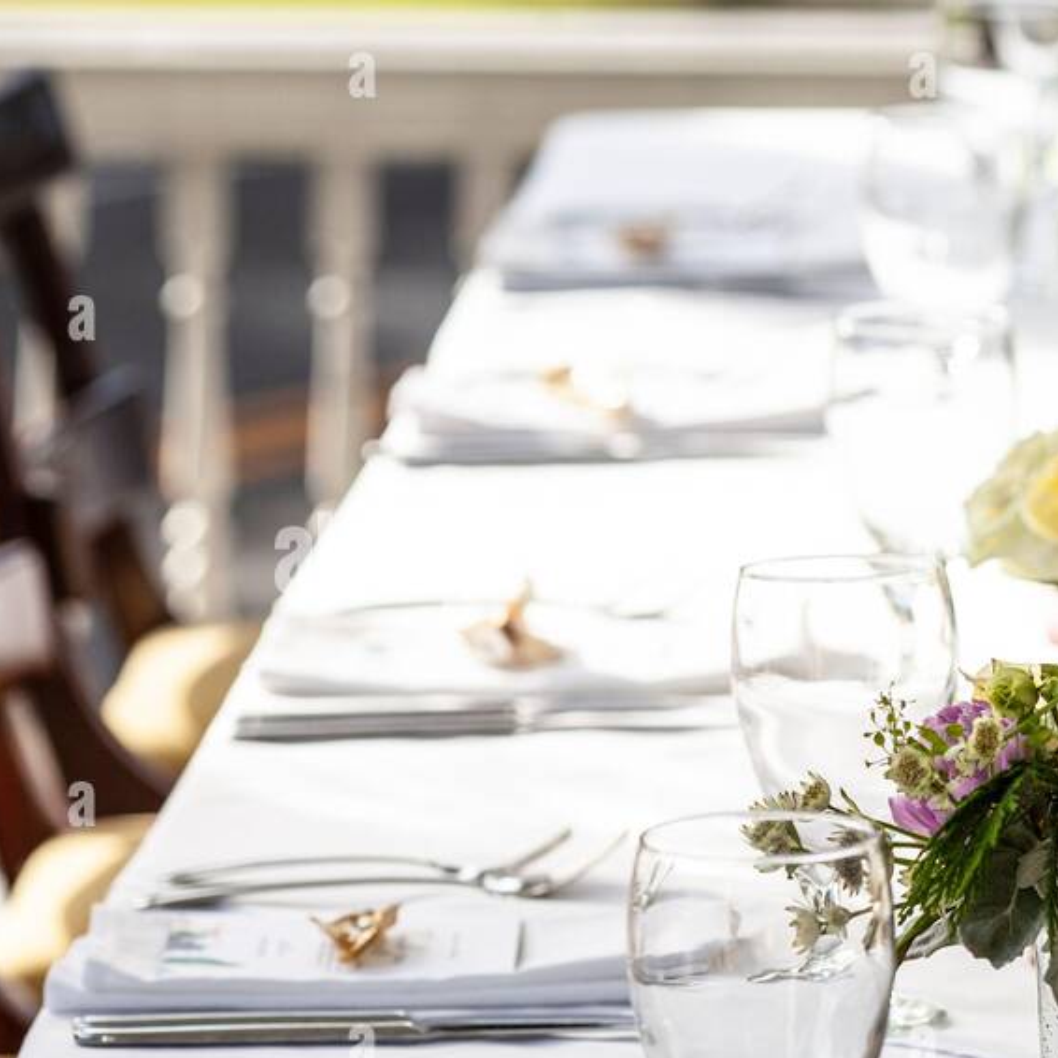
> Report the depth value at the silverware set at (x=372, y=875). Measure in cm.
Around 197 centimetres.
> What's the spatial distance between the silverware set at (x=372, y=875) and the point at (x=885, y=430) (cm)?
Around 38 centimetres.
> Could you estimate how far the point at (x=593, y=1032) is from the camera (cm)?
Around 182 centimetres.
